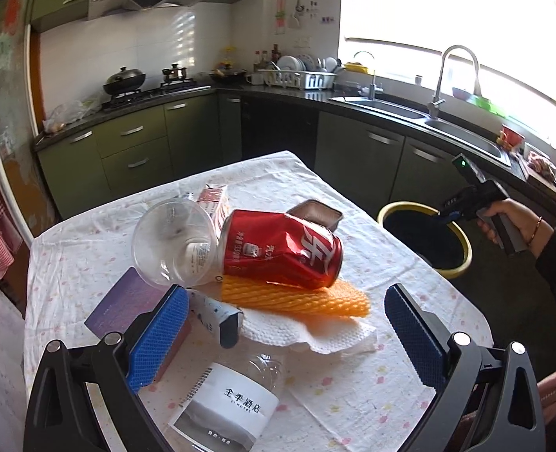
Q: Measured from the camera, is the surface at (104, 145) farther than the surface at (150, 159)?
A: No
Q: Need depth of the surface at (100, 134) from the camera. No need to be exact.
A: Approx. 105 centimetres
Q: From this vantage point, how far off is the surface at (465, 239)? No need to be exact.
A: Approx. 42 centimetres
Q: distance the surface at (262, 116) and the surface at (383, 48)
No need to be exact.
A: Approx. 88 centimetres
